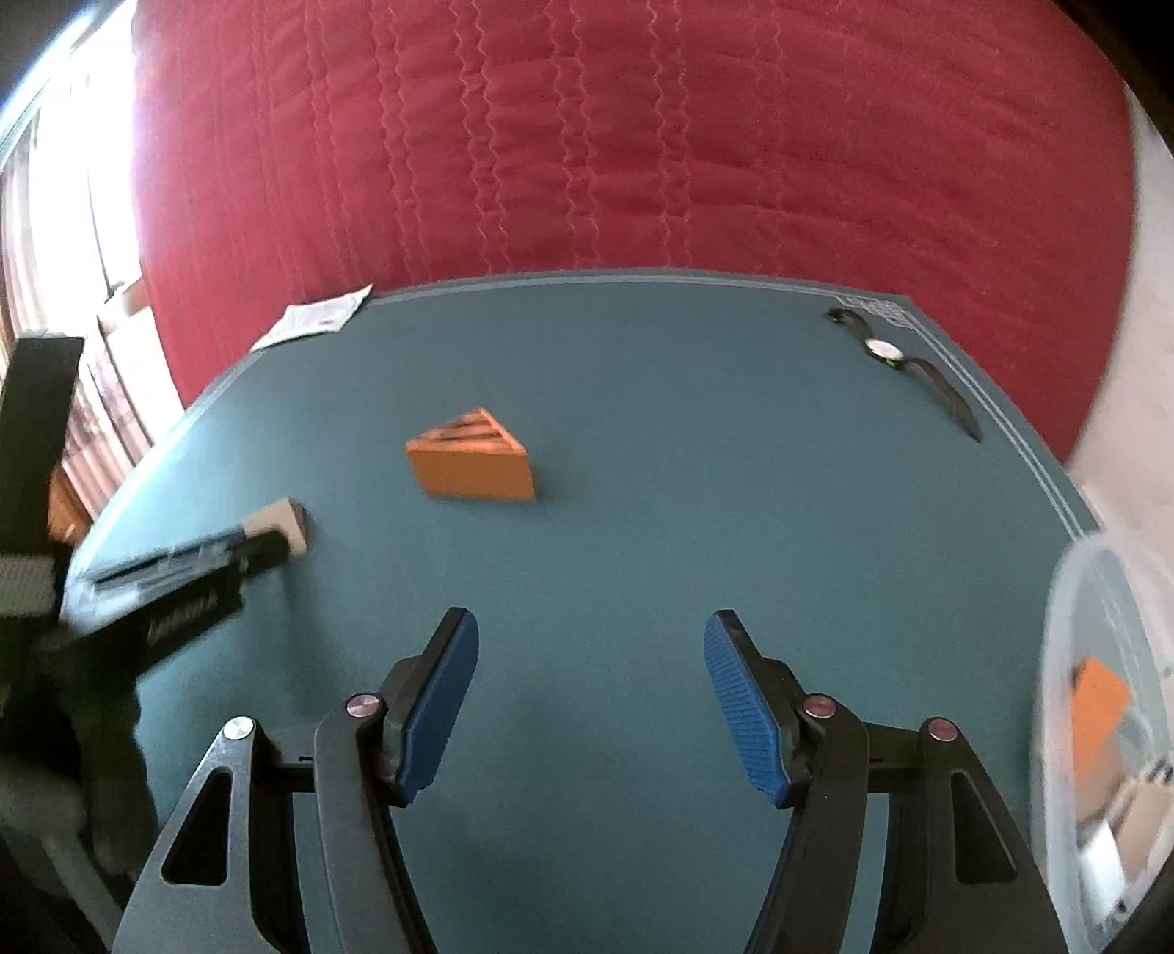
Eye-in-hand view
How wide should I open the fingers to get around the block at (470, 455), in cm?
Roughly 3.9 cm.

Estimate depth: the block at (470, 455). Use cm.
Roughly 18.8 cm from the viewpoint.

